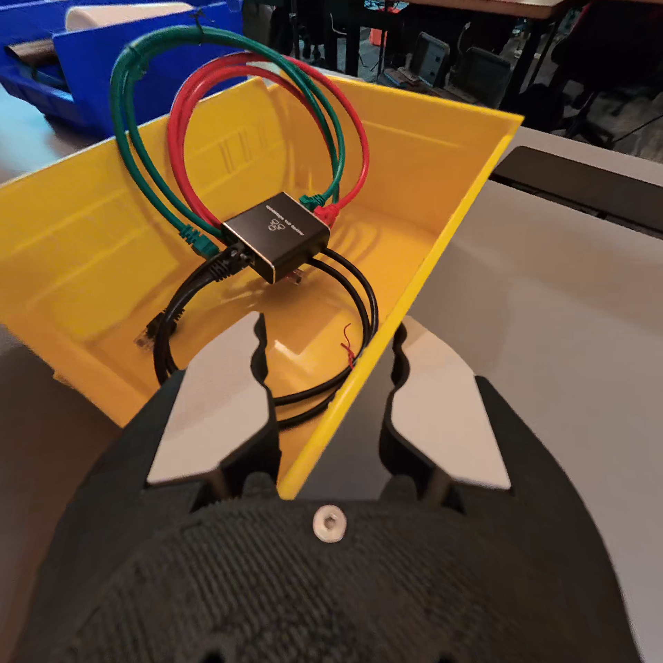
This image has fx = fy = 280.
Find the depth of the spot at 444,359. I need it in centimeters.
9.8 cm
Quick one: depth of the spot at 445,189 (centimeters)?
24.0 cm
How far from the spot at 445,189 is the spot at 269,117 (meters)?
0.169 m
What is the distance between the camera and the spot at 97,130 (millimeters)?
353 mm
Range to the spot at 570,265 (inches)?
10.2 in
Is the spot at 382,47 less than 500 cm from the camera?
Yes
